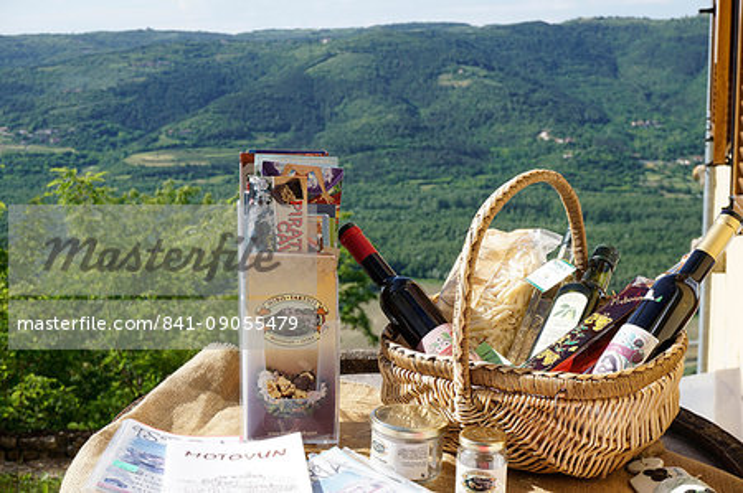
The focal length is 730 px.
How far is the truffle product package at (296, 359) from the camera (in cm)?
95.0
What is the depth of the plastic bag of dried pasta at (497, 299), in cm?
107.8
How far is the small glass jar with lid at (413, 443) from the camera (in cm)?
83.8
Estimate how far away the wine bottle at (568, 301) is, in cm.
102.0
